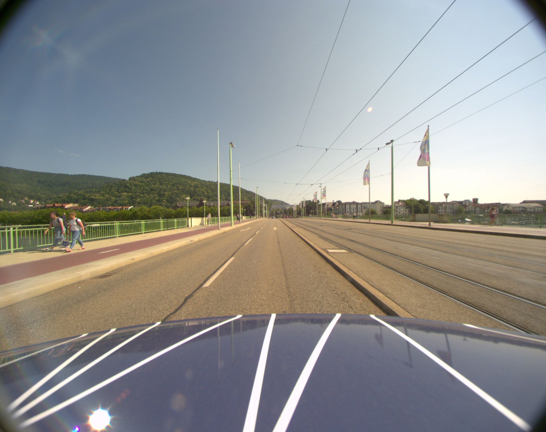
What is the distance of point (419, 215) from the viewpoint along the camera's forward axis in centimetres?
2653

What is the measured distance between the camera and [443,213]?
78.7 feet

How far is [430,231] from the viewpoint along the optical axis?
17.3 metres

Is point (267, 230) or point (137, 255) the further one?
point (267, 230)

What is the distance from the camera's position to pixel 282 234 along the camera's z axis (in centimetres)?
1552

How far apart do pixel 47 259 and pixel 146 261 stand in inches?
135

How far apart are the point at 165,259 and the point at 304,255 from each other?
18.1ft

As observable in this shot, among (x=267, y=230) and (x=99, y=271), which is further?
(x=267, y=230)

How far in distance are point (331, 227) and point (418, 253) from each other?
1321cm

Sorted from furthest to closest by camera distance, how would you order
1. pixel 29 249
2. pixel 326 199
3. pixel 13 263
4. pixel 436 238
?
pixel 326 199 → pixel 436 238 → pixel 29 249 → pixel 13 263

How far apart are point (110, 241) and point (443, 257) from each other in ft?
54.1

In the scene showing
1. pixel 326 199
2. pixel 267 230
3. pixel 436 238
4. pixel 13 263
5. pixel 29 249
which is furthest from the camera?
pixel 326 199

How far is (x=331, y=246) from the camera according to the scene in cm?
915

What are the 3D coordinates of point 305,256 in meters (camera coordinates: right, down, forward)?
(1.21, 1.49, 7.41)

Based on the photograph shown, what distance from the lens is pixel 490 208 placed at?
17.3m

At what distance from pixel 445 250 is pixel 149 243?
14081 millimetres

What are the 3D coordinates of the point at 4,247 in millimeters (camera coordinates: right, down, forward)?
(-10122, 1092, 7201)

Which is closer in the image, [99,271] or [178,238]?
[99,271]

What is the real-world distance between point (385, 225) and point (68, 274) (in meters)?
28.8

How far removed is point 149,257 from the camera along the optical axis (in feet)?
24.4

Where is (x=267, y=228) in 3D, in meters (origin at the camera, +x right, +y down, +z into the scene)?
(-0.81, 1.21, 23.50)

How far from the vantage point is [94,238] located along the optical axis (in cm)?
1079

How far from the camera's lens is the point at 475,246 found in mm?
9046
